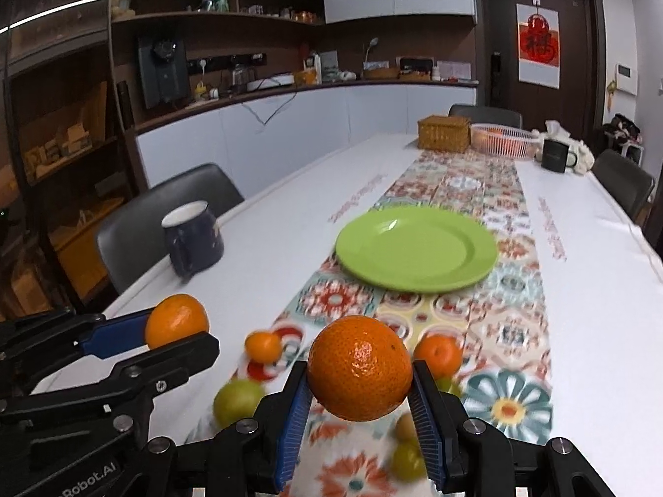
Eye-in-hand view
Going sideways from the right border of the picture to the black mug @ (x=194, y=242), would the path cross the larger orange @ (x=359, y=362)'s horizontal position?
yes
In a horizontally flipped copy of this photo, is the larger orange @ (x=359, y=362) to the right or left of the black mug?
left
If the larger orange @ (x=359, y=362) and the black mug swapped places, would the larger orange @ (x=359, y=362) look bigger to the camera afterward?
no
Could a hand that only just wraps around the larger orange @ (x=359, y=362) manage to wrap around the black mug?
no
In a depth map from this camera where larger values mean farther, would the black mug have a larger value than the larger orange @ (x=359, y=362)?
yes
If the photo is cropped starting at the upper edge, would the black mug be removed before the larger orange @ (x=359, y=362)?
yes
